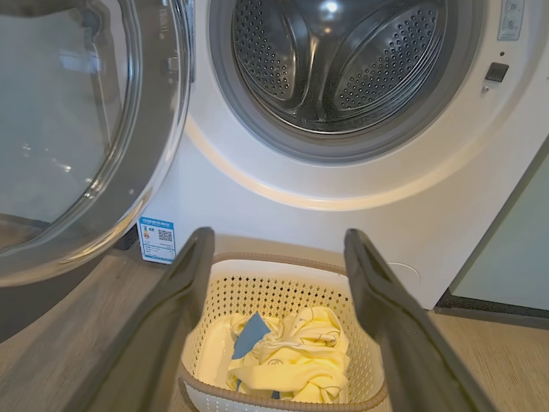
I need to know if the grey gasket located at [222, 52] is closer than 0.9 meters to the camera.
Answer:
yep
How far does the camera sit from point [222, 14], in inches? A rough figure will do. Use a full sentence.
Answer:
The z-distance from the camera to point [222, 14] is 16 inches.
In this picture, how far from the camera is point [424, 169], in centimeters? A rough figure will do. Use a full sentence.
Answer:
Point [424, 169] appears at a camera distance of 50 centimeters.
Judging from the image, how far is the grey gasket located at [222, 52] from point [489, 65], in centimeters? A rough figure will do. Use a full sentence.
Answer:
Measured in 3D, the distance from the grey gasket located at [222, 52] to point [489, 65] is 34 centimeters.
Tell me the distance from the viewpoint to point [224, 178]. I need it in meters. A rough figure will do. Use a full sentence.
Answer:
The depth of point [224, 178] is 0.54 meters.
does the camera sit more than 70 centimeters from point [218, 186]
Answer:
nope
